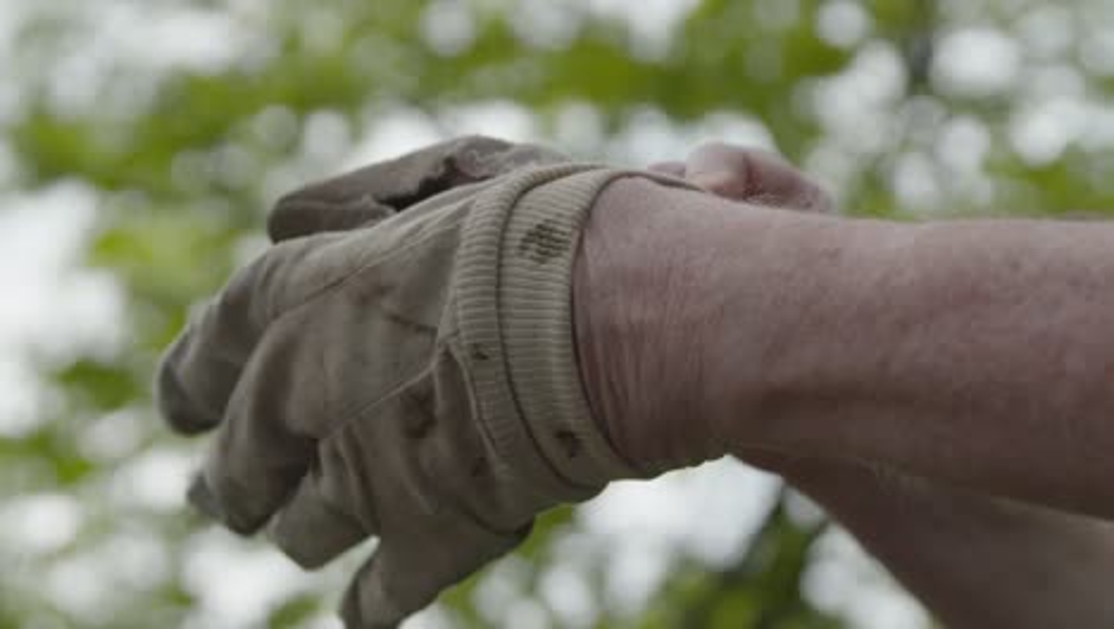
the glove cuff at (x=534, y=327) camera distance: 539mm
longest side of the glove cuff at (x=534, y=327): 85mm
